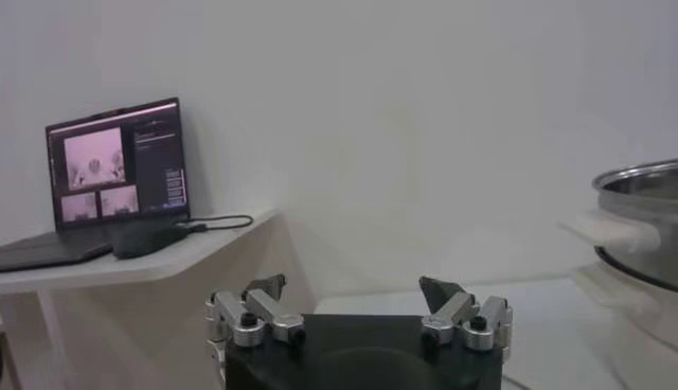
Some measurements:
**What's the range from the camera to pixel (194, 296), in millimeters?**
It's 776 millimeters away.

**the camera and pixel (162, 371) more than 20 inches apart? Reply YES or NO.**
YES

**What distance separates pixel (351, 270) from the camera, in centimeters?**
Looks like 71.1 centimeters.

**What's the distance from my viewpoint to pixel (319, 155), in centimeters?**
It's roughly 69.3 centimeters from the lens.

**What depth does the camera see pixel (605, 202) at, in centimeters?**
33.2 centimeters, roughly.

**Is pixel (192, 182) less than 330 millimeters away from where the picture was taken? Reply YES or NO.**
NO

